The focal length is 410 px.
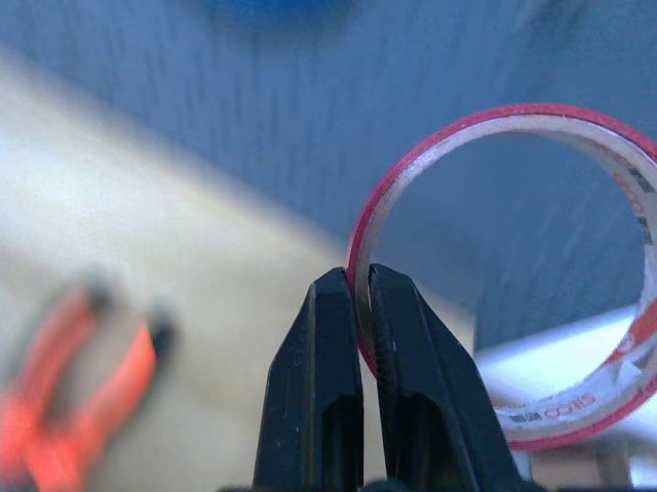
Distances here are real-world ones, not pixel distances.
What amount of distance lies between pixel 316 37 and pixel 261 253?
0.15 metres

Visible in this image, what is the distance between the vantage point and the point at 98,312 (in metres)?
0.22

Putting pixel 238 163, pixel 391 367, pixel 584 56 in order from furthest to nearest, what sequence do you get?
pixel 238 163
pixel 584 56
pixel 391 367

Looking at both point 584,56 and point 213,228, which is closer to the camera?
point 584,56

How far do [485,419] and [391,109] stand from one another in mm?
189

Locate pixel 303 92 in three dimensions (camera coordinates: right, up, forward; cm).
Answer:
(-1.2, 8.5, 22.2)

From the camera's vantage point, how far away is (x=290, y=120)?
0.24 metres

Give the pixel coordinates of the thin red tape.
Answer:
(513,276)

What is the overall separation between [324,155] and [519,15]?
0.12 meters

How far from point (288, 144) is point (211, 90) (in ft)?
0.18

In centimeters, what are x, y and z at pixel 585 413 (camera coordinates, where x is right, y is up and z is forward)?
(5.8, -3.7, 8.9)

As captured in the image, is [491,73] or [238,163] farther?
[238,163]

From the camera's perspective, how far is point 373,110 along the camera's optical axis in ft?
0.73

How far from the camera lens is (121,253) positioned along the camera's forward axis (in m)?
0.24

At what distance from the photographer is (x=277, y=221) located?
0.31 m

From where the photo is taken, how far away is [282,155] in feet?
0.85

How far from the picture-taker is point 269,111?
0.24m

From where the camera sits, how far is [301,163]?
263mm
